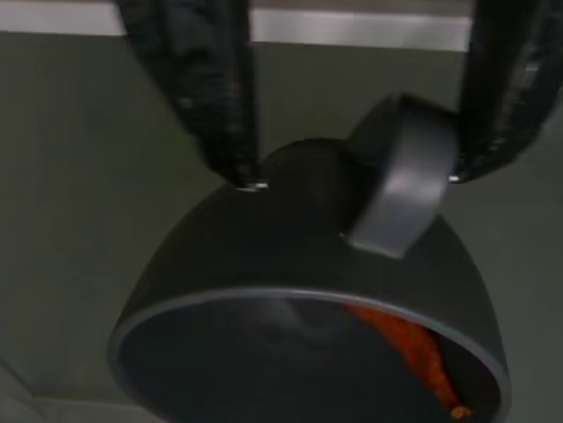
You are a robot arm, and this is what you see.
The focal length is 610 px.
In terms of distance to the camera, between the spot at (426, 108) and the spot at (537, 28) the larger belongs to the spot at (426, 108).
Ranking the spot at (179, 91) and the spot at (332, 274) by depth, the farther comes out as the spot at (332, 274).
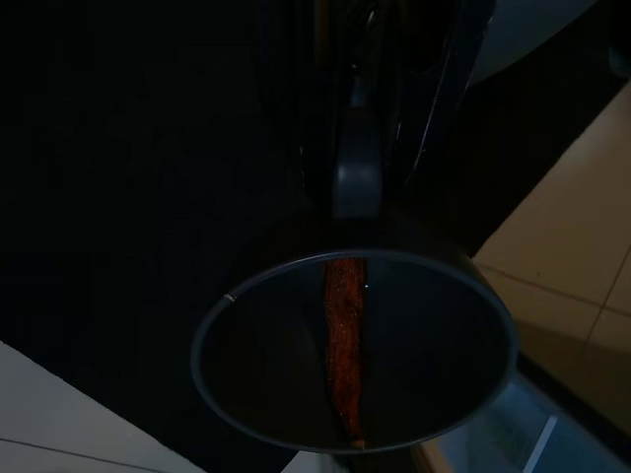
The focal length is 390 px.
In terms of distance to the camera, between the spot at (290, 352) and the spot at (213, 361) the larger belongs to the spot at (290, 352).
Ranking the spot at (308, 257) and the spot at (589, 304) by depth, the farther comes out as the spot at (589, 304).
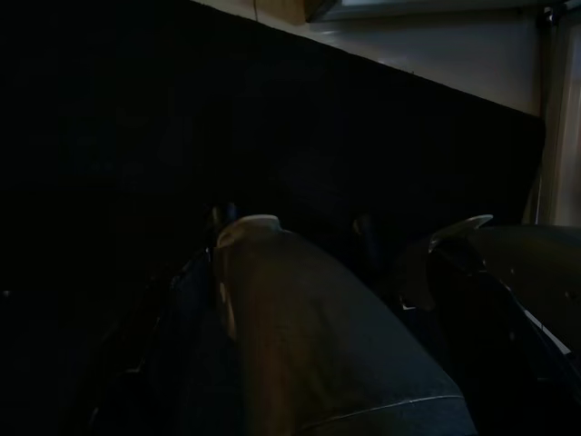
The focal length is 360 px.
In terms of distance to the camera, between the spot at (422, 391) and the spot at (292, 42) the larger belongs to the spot at (292, 42).
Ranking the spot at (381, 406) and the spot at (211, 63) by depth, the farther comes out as the spot at (211, 63).
